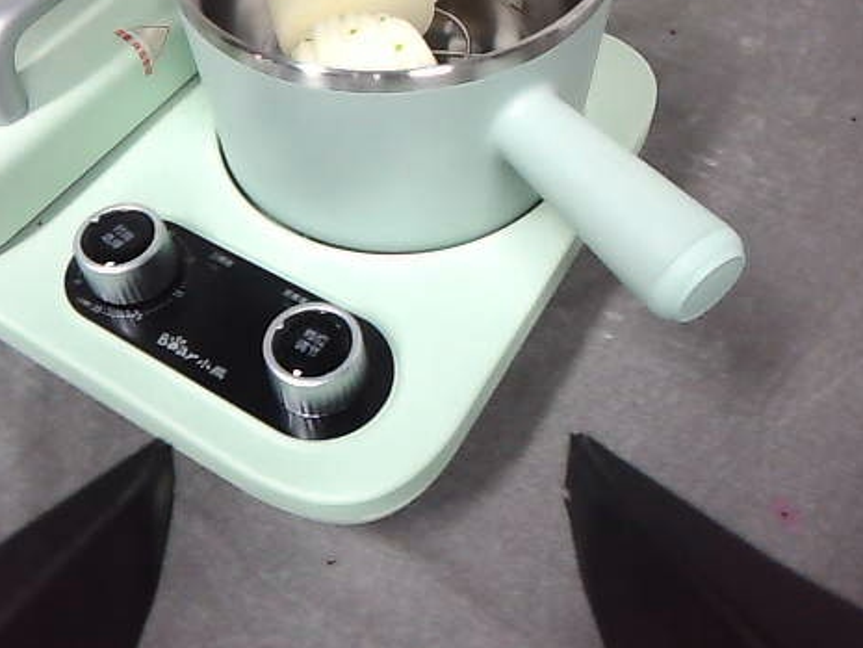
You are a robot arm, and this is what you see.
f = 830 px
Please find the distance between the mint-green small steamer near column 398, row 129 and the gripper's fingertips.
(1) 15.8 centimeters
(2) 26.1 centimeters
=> (1) 15.8 centimeters
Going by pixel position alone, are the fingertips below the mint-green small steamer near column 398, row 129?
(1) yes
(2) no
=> (1) yes
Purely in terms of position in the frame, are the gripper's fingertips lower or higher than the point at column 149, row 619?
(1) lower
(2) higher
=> (2) higher
